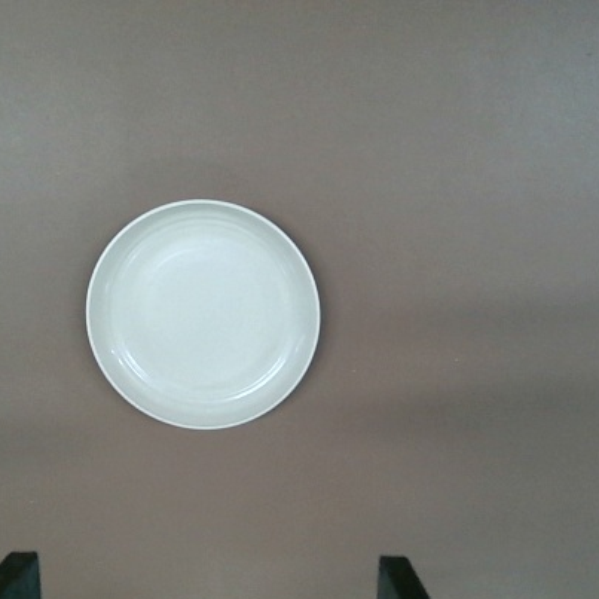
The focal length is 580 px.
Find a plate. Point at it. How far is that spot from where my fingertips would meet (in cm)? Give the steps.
Where the fingertips would meet: pixel (214, 568), depth ≈ 16.4 cm
Plate: pixel (204, 308), depth ≈ 50.4 cm
Forward = object depth − fingertip depth = 50.4 − 16.4 = 34.0 cm
Right of the fingertips ≈ -3.1 cm
Down from the fingertips ≈ -10.4 cm
Straight-line distance = √(forward² + right² + down²) = √(34.0² + (-3.1)² + (-10.4)²) = 35.7 cm
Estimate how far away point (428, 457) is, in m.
0.547
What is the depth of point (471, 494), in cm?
55.7
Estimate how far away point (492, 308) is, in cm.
50.8
